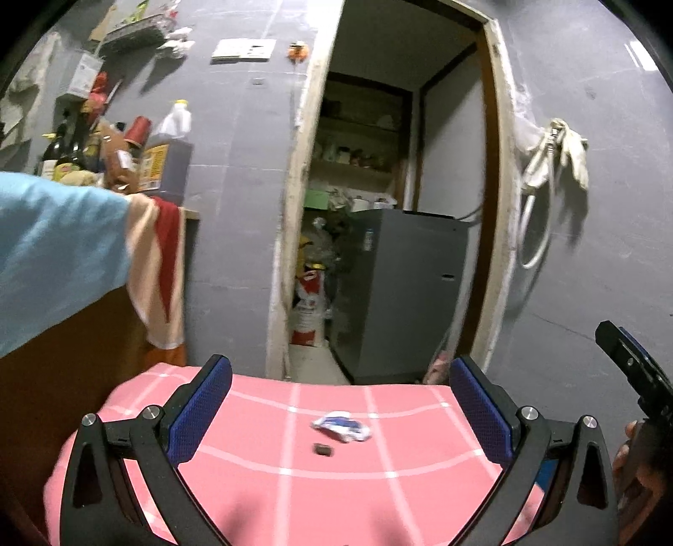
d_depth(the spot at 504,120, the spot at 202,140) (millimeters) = 167
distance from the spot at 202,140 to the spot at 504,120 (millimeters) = 1019
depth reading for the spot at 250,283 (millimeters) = 616
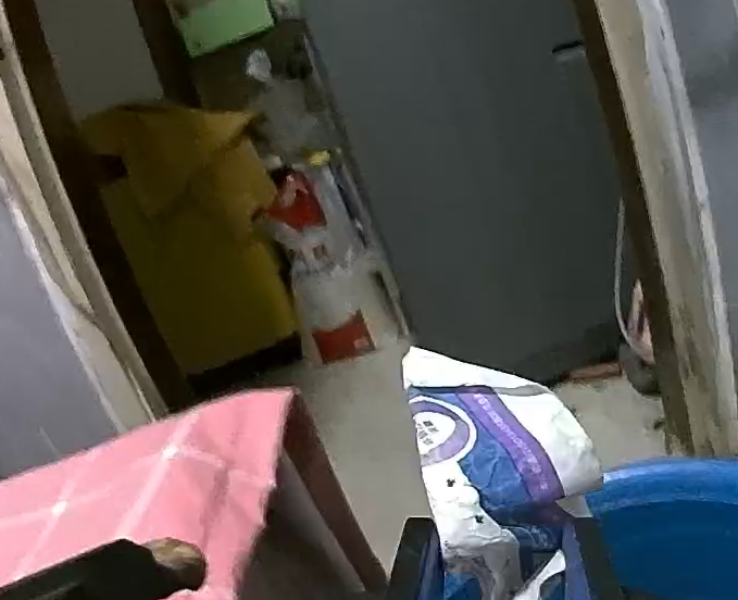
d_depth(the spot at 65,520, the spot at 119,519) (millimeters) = 55
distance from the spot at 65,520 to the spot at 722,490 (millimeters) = 380
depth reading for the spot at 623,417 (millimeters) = 1057
